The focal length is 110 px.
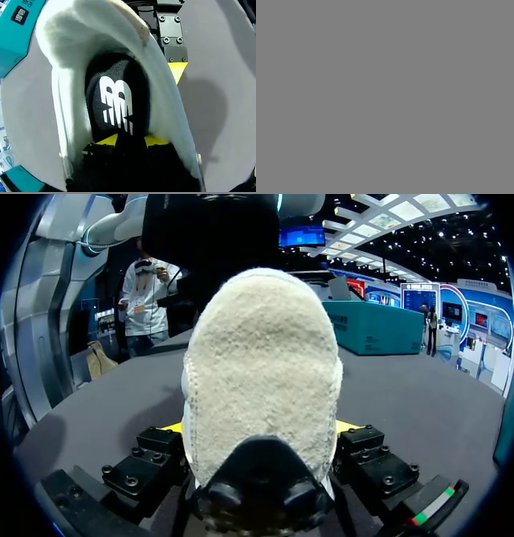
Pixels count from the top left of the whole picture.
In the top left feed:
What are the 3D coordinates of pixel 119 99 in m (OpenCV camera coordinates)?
(-0.008, 0.003, 0.103)

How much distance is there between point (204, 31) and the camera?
0.387 ft

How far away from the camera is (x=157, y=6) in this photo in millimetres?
65

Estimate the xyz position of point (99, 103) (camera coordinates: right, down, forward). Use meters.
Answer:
(-0.028, 0.008, 0.106)

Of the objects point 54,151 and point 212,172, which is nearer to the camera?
point 212,172

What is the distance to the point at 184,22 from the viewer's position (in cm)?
12.3

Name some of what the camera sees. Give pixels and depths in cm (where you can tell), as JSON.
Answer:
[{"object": "black insole", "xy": [116, 101], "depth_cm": 10.4}, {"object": "fuzzy collar", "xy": [78, 29]}]

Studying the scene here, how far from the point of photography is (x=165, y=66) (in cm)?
6.2

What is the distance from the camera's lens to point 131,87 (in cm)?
10.0

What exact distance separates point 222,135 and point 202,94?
3.25 inches

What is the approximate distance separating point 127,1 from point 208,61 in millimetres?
131

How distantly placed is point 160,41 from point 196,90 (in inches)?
3.43

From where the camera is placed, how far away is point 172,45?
0.249 ft

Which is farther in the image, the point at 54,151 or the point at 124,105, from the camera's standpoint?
the point at 54,151

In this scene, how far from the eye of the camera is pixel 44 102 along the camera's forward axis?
0.543 feet

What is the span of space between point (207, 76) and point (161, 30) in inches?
3.90

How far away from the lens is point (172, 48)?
7.3 centimetres

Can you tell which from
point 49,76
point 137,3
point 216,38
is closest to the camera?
point 137,3
